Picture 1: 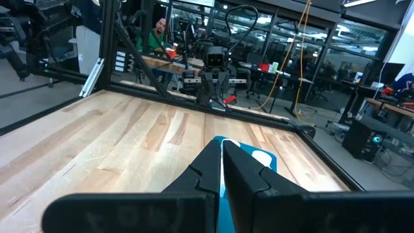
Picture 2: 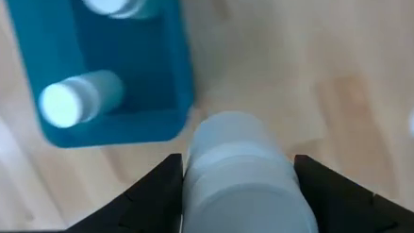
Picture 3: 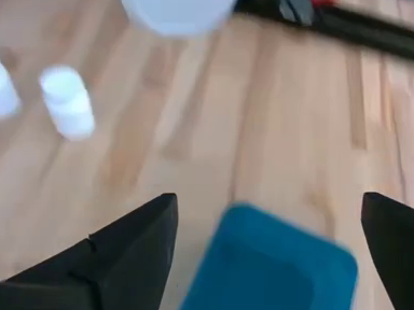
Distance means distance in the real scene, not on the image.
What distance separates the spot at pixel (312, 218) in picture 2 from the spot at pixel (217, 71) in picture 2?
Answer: 21.7 centimeters
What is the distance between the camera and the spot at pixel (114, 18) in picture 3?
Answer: 50.0 centimeters
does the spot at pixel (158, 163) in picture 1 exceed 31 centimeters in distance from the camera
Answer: yep
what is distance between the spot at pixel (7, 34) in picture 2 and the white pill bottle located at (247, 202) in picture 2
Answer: 33.6 centimeters
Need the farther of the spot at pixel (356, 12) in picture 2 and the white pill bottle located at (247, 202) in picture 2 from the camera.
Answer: the spot at pixel (356, 12) in picture 2
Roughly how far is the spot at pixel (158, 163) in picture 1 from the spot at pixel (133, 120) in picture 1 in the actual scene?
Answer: 20.5 centimeters
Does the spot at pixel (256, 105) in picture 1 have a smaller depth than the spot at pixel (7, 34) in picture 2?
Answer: nope
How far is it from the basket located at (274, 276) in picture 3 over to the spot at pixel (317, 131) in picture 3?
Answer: 19.9 centimeters
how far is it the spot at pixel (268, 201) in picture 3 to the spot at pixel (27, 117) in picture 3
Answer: 28.0 centimeters
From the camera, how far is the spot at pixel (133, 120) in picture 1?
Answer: 57.2 centimeters
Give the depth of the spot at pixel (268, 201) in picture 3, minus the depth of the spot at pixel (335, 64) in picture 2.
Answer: 12.5 centimeters
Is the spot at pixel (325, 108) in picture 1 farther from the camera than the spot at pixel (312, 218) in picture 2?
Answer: yep
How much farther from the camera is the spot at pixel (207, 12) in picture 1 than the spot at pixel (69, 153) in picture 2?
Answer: 403.6 centimeters
